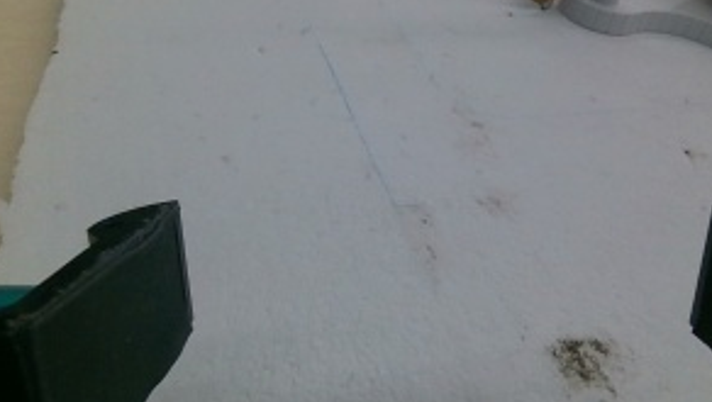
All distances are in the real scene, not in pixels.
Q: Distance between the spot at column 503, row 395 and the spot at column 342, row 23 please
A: About 236 mm.
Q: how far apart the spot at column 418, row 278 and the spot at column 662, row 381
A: About 88 mm.
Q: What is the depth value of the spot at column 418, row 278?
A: About 190 mm.
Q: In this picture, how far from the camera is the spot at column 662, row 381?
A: About 171 mm.
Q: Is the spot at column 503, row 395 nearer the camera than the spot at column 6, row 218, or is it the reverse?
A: The spot at column 503, row 395.
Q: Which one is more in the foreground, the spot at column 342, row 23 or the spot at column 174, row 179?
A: The spot at column 174, row 179.
